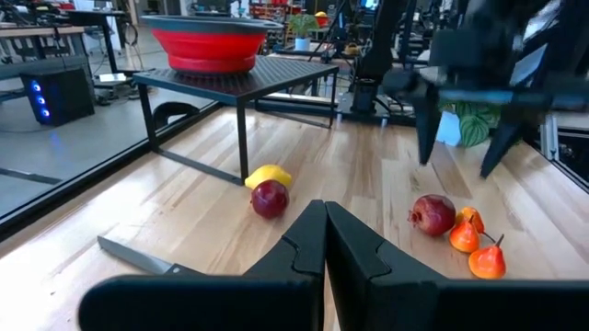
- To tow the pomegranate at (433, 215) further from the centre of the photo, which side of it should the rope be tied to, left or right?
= right
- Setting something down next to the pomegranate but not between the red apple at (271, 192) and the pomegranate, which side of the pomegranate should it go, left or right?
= right
